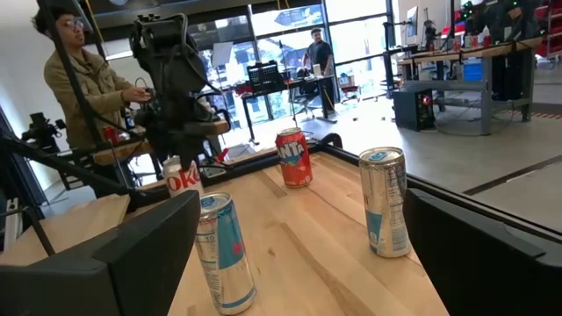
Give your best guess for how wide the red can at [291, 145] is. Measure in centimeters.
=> roughly 6.2 cm
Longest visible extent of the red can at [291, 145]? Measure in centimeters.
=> roughly 12.6 cm
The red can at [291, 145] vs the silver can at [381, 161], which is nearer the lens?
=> the silver can
